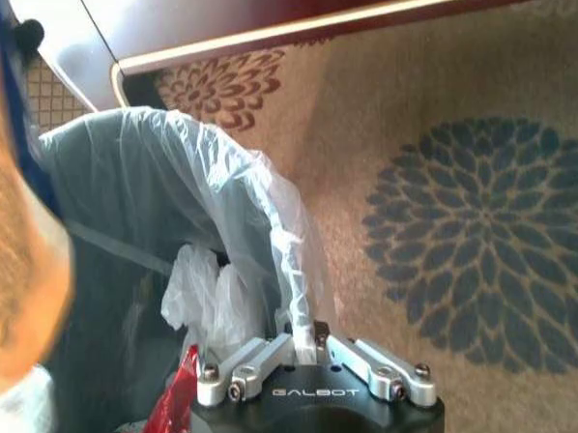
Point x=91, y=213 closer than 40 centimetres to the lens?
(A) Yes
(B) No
(A) Yes
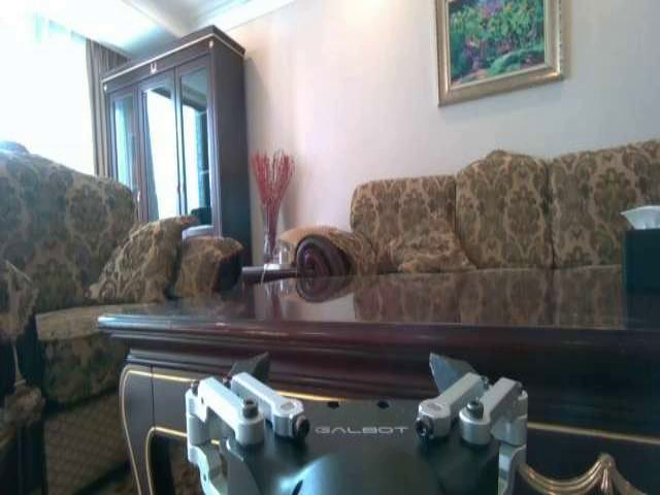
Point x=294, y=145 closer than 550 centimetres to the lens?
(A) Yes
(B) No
(A) Yes
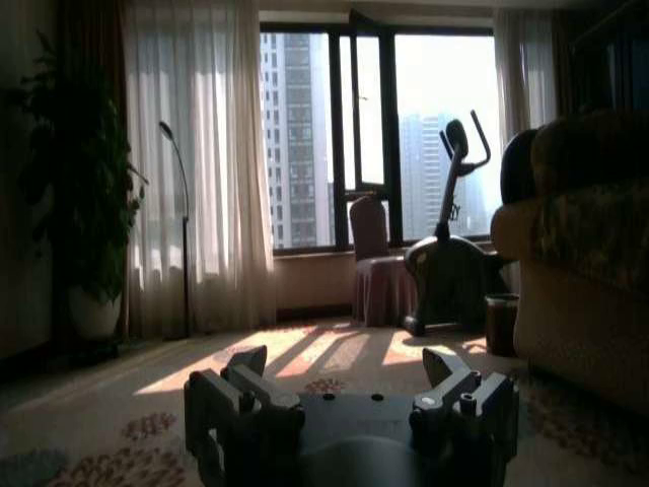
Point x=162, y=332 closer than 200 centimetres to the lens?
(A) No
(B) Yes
(A) No
